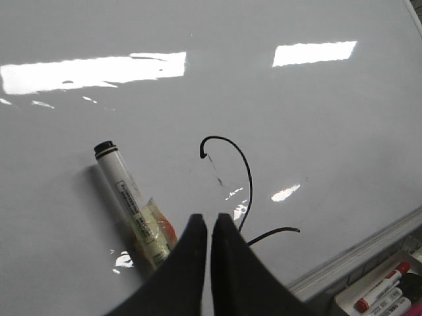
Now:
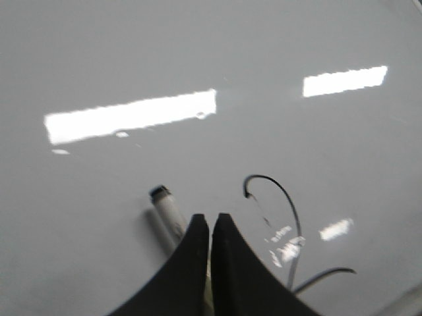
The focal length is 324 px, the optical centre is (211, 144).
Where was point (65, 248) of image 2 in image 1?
out of view
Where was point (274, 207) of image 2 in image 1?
[232, 169]
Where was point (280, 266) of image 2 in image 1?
hidden
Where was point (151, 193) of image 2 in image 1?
[96, 150]
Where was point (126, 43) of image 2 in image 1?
out of view
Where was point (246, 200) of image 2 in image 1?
[201, 160]
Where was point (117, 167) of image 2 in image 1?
[61, 119]
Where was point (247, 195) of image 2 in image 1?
[204, 156]
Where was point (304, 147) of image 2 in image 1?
[266, 111]
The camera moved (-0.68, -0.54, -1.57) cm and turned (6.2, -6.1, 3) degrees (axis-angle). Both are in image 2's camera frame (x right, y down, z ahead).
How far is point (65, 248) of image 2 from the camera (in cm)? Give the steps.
In image 1: out of view, so can't triangulate
Depth ≈ 21.6 cm
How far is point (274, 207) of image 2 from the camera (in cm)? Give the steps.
In image 1: (232, 169)
Lens distortion: small
With the camera's turn undone = (232, 169) rotated by (-6.2, 6.1, -3) degrees = (270, 203)
Parallax in x = 270 - 274 = -4 px, too small to triangulate
Depth ≈ 29.1 cm
